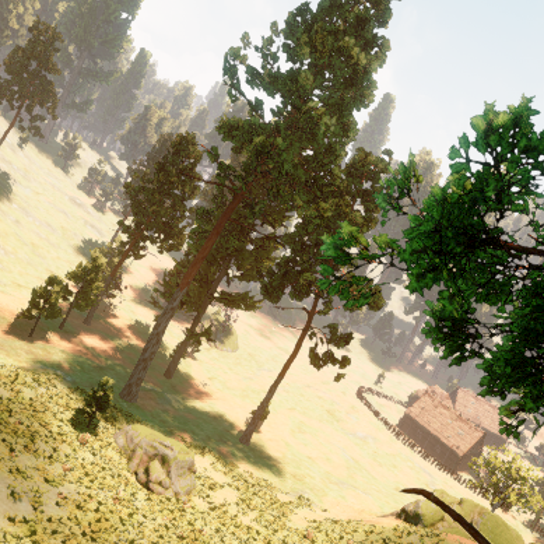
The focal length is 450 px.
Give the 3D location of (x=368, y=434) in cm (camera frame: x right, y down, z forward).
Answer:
(1447, 2389, 6451)

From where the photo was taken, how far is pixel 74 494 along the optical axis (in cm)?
2258

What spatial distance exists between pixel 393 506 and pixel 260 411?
16778 mm

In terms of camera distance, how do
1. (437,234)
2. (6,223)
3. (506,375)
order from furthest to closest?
(6,223) > (506,375) > (437,234)

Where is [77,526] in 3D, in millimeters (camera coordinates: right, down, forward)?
(-8186, 10908, 20037)

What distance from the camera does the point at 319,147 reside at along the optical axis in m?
38.9

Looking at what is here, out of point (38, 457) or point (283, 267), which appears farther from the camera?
point (283, 267)

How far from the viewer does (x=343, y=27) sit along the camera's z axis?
34.0 meters

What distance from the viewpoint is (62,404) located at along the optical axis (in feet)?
104

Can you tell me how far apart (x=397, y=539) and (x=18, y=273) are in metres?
51.3

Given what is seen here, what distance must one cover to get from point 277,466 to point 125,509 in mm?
20836

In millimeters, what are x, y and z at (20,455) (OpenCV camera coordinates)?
(-11606, 8577, 22204)

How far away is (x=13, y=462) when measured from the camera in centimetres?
2162

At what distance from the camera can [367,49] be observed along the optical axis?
1436 inches

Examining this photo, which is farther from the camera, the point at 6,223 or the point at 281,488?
the point at 6,223

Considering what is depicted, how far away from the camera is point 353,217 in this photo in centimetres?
3715

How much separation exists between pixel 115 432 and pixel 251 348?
48.0 m

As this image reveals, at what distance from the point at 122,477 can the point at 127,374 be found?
65.9 feet

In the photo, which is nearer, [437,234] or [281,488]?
[437,234]

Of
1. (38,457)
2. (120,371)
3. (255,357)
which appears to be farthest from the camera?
(255,357)

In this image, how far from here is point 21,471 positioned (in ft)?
69.3

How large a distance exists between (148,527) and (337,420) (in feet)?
150

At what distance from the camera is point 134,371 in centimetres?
3979
